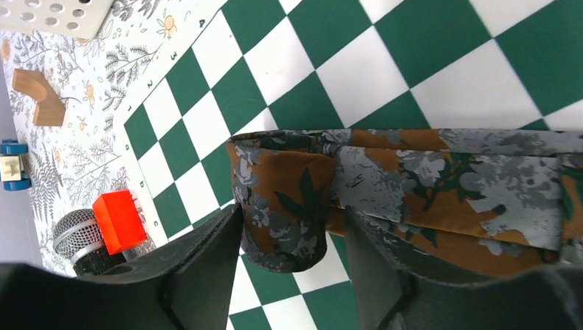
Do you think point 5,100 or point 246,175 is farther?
point 5,100

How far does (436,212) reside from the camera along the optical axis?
133mm

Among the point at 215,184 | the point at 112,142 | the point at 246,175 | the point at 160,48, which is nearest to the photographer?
the point at 246,175

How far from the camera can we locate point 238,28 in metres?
0.201

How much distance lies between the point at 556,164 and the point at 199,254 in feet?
0.405

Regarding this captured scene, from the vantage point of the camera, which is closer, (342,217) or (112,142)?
(342,217)

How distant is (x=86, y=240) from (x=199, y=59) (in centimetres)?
19.0

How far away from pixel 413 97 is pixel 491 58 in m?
0.033

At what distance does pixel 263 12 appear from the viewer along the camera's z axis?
7.47 inches

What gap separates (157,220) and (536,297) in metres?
0.280

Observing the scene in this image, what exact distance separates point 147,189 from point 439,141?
23.8cm

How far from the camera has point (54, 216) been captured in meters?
0.406

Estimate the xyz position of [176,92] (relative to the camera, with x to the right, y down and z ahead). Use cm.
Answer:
(-8.7, -5.4, 24.1)

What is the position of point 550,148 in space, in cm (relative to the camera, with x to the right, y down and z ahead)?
(9.5, -0.6, 11.4)

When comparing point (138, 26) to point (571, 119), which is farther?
point (138, 26)

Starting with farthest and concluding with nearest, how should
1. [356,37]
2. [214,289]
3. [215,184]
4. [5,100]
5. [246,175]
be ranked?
[5,100]
[215,184]
[356,37]
[246,175]
[214,289]

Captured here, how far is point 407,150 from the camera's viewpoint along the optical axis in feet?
0.457

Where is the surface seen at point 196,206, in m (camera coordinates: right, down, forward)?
(-0.072, 0.032, 0.242)

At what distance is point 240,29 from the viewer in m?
0.200

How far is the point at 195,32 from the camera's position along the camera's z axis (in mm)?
224

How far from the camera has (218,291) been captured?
10.4 cm

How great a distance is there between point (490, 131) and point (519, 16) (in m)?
0.045

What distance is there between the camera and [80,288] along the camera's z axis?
0.043 meters
